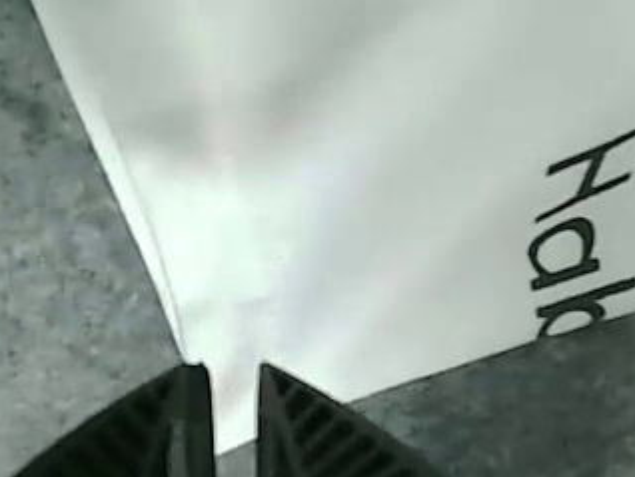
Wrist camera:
Operator: Please tell me whether the spot at (26, 132) or the spot at (188, 472) is farther from the camera.
Robot: My answer is the spot at (26, 132).
